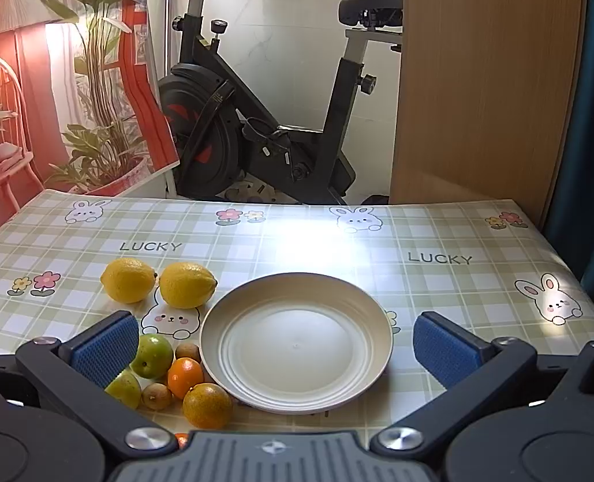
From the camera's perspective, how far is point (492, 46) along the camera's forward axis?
586mm

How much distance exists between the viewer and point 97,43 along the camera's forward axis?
1.060 metres

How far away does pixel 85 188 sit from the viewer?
3.746 feet

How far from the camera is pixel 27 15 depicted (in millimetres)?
812

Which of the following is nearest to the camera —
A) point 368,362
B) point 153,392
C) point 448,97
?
point 153,392

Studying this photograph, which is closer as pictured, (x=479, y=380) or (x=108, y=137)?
(x=479, y=380)

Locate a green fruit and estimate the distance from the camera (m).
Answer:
[154, 354], 0.380 m

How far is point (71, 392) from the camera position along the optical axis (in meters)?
0.064

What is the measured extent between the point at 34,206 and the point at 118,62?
0.697 m

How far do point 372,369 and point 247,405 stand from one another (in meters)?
0.120

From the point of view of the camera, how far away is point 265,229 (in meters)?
0.627

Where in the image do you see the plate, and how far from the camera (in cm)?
(297,342), 43.6 cm

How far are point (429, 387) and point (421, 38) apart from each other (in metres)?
0.544

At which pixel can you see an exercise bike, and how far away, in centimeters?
(254, 106), 124.3 centimeters

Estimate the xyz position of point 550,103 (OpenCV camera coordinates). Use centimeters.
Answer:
(41.1, -21.1, 58.0)

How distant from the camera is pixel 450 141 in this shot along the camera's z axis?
0.711 meters

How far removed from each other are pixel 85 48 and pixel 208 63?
0.395 meters

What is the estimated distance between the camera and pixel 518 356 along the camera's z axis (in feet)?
0.261

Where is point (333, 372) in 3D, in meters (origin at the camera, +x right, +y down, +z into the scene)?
(0.036, 0.127, 0.403)

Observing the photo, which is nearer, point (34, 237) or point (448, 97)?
point (34, 237)
